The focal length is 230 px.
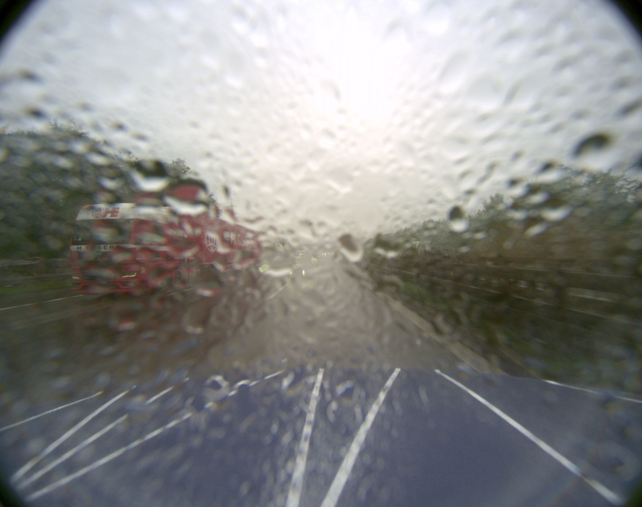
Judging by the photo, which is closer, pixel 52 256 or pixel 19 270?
pixel 19 270

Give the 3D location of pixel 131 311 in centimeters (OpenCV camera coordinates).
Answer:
(-710, 207, 838)

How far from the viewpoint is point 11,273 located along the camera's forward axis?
1518 cm

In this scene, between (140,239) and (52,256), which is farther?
(52,256)

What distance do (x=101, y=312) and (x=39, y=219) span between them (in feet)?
80.7

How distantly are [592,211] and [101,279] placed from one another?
4196 centimetres

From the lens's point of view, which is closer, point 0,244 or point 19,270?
point 19,270

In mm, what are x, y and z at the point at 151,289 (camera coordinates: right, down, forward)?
(-6845, 1354, 9054)

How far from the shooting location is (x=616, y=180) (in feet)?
78.2

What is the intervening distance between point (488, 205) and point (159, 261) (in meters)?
51.5

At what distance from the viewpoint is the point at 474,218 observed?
49433 millimetres

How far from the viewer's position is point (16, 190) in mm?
20857

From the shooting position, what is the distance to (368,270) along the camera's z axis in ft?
51.4

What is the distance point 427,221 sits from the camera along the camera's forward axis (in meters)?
75.6

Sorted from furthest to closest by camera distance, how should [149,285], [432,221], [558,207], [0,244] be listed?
[432,221] > [558,207] > [0,244] > [149,285]

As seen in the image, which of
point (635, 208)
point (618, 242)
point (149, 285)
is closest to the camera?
point (618, 242)

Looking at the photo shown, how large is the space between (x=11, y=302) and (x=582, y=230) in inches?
721

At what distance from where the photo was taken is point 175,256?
33.8 ft

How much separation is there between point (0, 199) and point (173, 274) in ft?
81.3

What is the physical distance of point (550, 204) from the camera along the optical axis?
2972 cm

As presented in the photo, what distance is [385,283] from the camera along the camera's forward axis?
9280 mm

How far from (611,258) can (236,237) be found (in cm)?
1792

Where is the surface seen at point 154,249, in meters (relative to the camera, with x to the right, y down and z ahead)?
(-6.85, -0.28, 9.21)
